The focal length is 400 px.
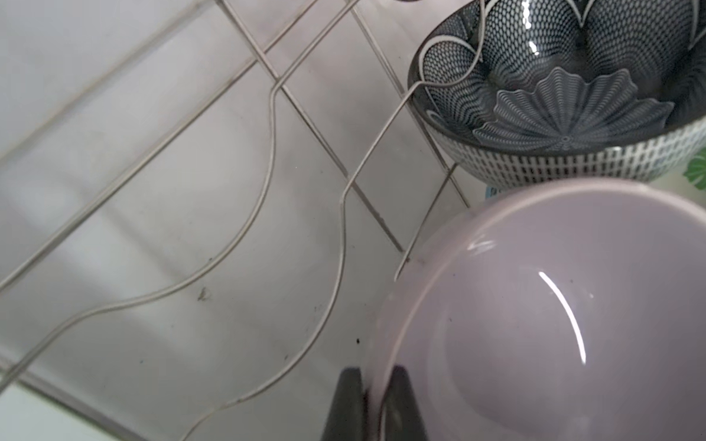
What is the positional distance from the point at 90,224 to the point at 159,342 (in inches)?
1.67

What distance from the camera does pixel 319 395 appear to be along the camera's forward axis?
0.181 meters

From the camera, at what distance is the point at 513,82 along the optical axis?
165mm

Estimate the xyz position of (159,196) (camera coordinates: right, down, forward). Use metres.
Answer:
(-0.064, -0.008, 0.134)

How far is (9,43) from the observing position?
0.351 ft

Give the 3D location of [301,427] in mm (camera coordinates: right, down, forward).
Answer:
(-21, 78, 177)

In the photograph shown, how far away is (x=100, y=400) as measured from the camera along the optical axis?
0.427ft

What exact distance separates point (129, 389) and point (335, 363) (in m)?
0.081

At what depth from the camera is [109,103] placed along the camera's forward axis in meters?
0.123

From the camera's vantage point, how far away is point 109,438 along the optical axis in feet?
0.436

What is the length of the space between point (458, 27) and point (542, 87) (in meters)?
0.044

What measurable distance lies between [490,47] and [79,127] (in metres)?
0.158

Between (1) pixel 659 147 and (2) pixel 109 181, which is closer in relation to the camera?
(1) pixel 659 147

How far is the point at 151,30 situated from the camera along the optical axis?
12.8cm

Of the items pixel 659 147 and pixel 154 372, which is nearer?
pixel 659 147

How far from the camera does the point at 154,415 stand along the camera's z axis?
14.0 cm

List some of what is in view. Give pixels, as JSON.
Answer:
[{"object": "lilac bowl", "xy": [614, 381]}]
